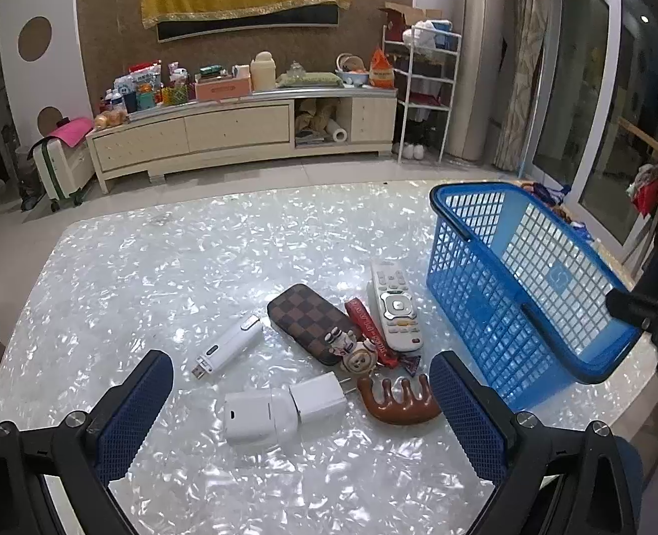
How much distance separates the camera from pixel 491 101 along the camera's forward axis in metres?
1.73

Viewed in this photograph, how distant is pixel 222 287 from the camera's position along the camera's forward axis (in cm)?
40.3

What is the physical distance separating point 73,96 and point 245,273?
219.2cm

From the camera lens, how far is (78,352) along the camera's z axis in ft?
0.97

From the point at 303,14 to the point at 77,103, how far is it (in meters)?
1.63

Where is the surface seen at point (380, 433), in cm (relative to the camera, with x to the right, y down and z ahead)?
(5.4, 16.4, 27.2)

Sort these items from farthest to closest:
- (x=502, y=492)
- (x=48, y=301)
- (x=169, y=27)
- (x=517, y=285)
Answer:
(x=169, y=27), (x=48, y=301), (x=517, y=285), (x=502, y=492)

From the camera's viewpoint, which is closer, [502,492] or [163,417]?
[502,492]

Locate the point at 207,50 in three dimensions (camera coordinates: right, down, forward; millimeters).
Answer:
(-724, -1342, 1446)

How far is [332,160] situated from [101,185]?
4.706ft

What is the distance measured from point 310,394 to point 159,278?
0.944 feet

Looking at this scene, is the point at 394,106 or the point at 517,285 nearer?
the point at 517,285

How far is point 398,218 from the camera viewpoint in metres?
0.55

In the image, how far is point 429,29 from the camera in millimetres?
1271

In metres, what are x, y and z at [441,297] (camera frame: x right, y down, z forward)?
(0.148, 0.039, 0.385)

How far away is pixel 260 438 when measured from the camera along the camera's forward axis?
239 mm

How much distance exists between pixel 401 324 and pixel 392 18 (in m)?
2.00

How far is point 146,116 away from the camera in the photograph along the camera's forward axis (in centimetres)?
127.0

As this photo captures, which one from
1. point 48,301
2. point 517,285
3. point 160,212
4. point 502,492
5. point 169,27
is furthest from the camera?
point 169,27

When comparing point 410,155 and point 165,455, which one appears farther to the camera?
point 410,155

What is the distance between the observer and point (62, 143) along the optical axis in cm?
117.8

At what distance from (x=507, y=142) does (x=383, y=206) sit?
1.87 meters

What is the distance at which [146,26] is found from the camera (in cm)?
113.4
